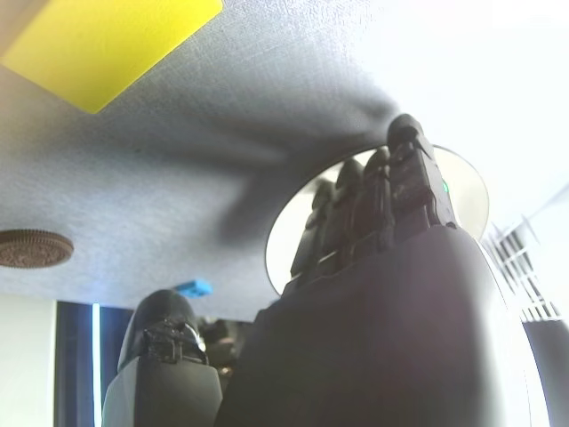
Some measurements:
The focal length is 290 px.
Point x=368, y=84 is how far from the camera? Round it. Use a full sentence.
The z-distance from the camera to point x=368, y=84 is 15 cm.
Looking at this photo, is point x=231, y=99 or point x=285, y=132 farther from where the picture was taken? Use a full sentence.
Ranking point x=231, y=99 and point x=285, y=132 by depth, the farther comes out as point x=285, y=132.
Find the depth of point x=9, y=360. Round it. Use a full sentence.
In camera coordinates, point x=9, y=360 has a depth of 41 cm.
